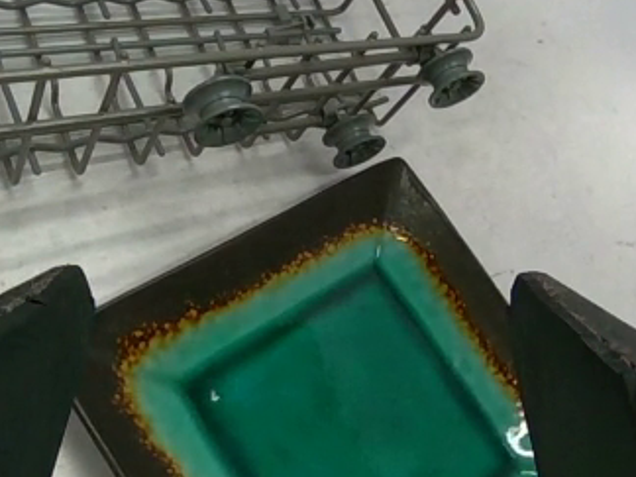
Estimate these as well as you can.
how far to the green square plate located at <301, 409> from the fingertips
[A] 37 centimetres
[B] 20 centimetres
B
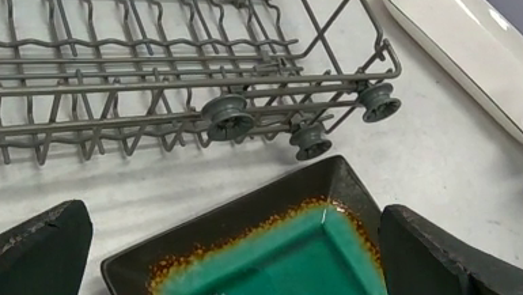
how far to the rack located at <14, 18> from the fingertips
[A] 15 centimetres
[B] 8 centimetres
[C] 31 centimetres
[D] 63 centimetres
C
